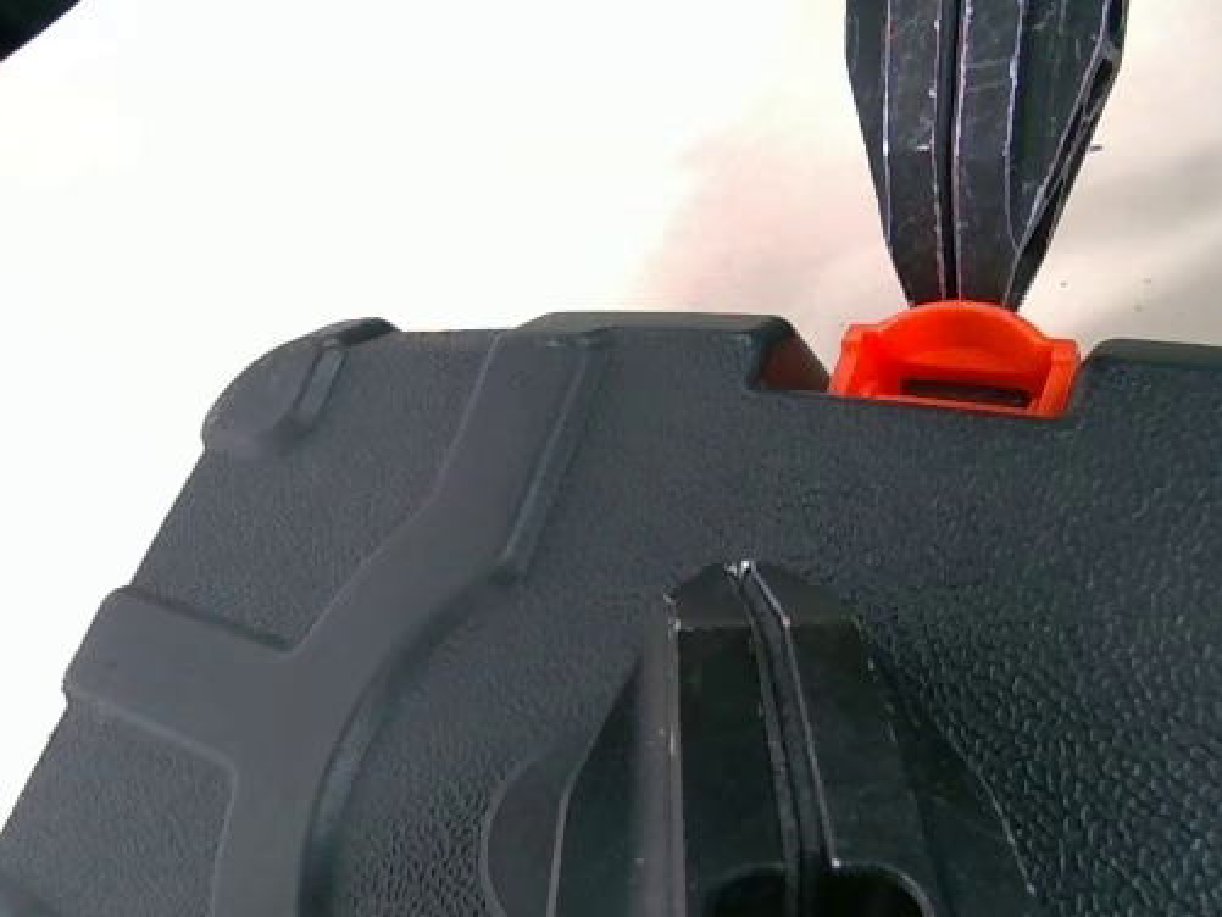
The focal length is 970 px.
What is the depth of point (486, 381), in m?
0.151
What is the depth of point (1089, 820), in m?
0.093
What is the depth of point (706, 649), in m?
0.074
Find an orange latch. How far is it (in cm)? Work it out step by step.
Pixel: (954, 359)
Opposite edges: (842, 340), (1077, 368)
Size in the image = √((1077 − 842)² + (368 − 340)²) = 237 px
Real size ≈ 2.8 cm
Depth = focal length × real size / size in the image = 970 × 2.8 / 237 = 11.5 cm
